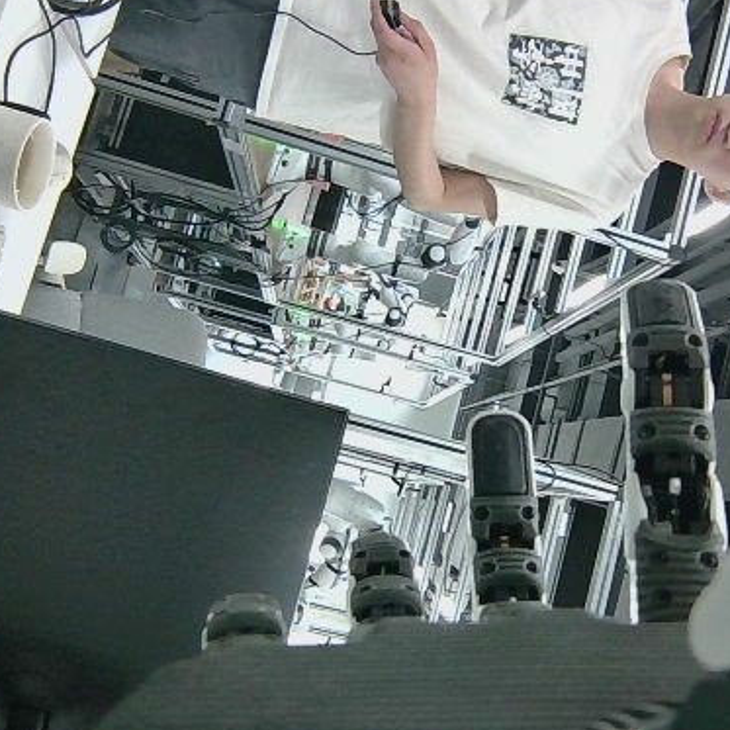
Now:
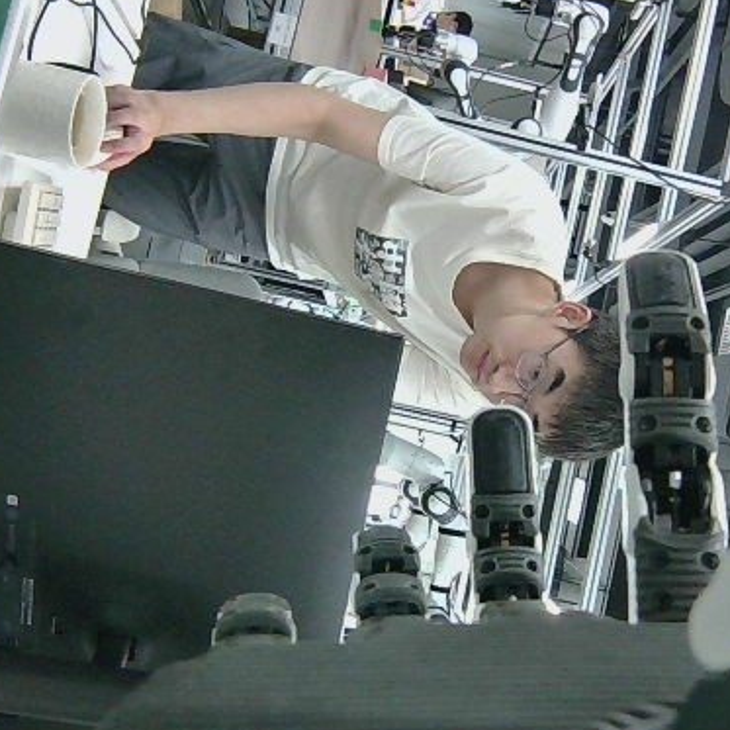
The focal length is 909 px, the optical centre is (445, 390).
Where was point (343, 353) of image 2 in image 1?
[286, 417]
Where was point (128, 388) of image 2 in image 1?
[59, 449]
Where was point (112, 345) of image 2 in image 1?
[45, 404]
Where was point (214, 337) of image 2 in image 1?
[152, 401]
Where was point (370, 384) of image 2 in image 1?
[312, 455]
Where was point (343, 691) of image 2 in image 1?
on the gripper
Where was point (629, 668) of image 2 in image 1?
on the gripper
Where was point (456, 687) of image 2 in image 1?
on the gripper
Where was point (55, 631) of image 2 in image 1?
out of view
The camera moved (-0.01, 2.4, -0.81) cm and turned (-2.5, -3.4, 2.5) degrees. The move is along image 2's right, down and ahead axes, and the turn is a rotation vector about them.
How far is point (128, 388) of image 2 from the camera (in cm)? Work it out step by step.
Match in image 1: (59, 449)
Lens distortion: small
With the camera's turn undone = (59, 449) rotated by (2.5, 3.4, -2.5) degrees = (124, 424)
Parallax in y = 424 - 388 = 36 px
Pixels from centre = 424 - 390 = 34 px
Depth = (focal length * move down - pixels from centre * move ahead) / parallax = (909 * 2.4 - 34 * (-0.81)) / 36 = (2181.6 - (-27.54)) / 36 = 2209.14 / 36 = 61.4 cm
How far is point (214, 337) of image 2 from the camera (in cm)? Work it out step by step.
Match in image 1: (152, 401)
Lens distortion: small
With the camera's turn undone = (152, 401) rotated by (2.5, 3.4, -2.5) degrees = (210, 373)
Parallax in y = 373 - 337 = 36 px
Pixels from centre = 373 - 390 = -17 px
Depth = (focal length * move down - pixels from centre * move ahead) / parallax = (909 * 2.4 - (-17) * (-0.81)) / 36 = (2181.6 - 13.77) / 36 = 2167.83 / 36 = 60.2 cm
